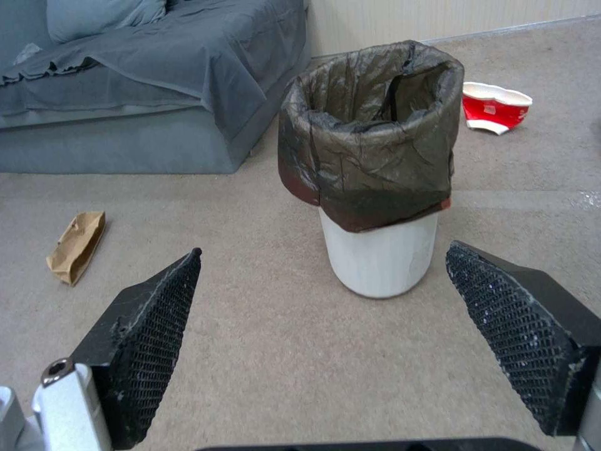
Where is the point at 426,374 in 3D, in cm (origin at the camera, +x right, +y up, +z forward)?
(18.9, -16.5, 45.2)

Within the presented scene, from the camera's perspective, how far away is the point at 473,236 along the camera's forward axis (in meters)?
0.597

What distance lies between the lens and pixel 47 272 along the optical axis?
83.9cm

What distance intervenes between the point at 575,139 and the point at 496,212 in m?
0.292

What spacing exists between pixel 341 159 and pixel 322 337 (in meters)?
0.245

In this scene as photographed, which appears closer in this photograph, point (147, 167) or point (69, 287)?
point (69, 287)

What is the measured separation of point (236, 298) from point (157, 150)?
0.621 m

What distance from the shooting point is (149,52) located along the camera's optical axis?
33.54 inches

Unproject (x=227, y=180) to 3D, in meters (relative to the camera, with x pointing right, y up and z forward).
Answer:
(-0.226, 0.112, 0.956)

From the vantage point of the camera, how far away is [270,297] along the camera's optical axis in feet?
2.038

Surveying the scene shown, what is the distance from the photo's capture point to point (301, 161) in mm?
472

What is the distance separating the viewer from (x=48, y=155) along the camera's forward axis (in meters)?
1.290

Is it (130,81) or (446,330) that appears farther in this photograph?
(130,81)

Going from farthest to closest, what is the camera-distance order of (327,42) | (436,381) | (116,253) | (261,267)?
(327,42) > (116,253) > (261,267) > (436,381)

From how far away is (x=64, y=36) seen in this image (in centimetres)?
141.6

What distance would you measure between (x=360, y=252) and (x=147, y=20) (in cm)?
126.1

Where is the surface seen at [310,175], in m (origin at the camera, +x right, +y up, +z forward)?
(0.017, 0.061, 0.471)

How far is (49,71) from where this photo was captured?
98.6cm

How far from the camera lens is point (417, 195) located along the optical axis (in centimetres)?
42.8

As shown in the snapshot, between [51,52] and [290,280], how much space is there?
133.5 centimetres

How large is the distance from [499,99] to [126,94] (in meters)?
1.052

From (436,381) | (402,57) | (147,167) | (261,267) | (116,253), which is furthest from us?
(147,167)

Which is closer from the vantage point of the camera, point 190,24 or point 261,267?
point 261,267
